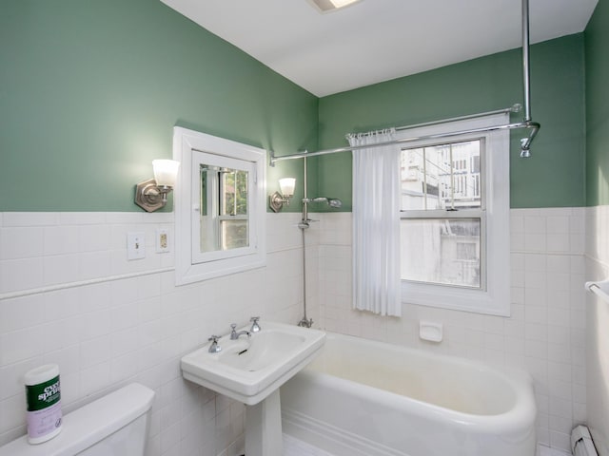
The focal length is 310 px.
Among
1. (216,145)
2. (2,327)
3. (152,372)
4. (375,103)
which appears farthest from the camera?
(375,103)

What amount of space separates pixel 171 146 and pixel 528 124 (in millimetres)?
1775

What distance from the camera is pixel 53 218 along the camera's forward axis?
1180 millimetres

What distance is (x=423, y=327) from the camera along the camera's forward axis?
2355 mm

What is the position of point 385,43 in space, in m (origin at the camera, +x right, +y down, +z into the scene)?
(0.52, -1.18, 1.98)

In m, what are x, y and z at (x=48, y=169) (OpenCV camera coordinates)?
(-0.97, -0.22, 1.17)

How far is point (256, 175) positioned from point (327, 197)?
0.87 metres

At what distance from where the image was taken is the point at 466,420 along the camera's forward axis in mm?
1507

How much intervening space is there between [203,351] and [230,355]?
0.51 feet

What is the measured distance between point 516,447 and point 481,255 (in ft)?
3.84

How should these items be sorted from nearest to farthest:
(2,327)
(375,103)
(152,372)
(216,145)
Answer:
(2,327)
(152,372)
(216,145)
(375,103)

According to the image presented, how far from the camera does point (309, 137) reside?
9.02 feet

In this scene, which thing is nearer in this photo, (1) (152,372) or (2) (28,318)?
(2) (28,318)

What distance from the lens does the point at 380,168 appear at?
8.03 feet

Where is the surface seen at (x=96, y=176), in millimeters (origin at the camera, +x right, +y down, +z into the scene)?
(-879, -219, 1312)

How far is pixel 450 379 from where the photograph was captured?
2.14 metres

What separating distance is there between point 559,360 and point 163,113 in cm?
276

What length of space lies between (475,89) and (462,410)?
2.21 m

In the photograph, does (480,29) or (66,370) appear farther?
(480,29)

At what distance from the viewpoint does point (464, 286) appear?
2.29 m

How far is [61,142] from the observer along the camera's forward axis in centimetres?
120

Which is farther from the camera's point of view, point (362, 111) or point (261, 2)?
point (362, 111)

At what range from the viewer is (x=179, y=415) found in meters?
1.62
